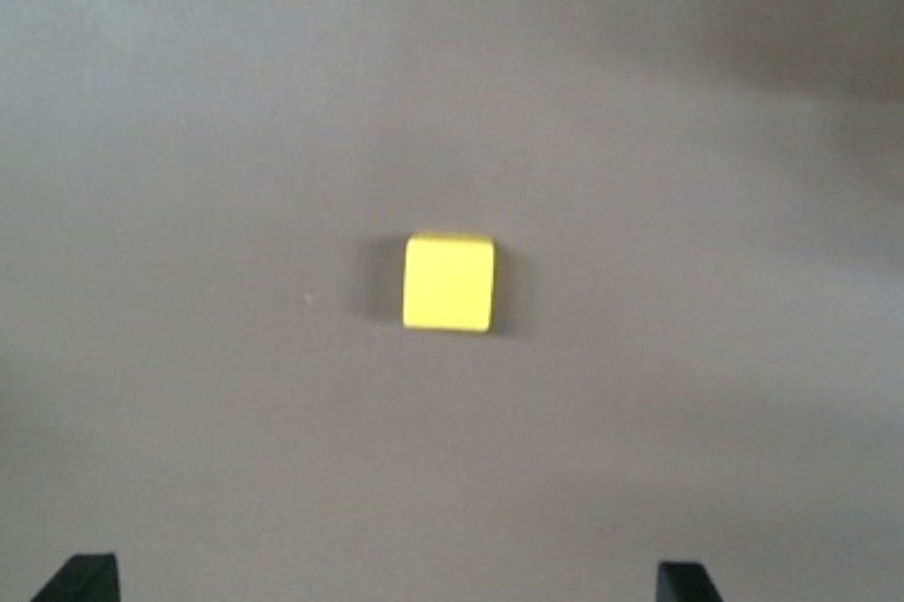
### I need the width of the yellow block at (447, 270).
49 millimeters.

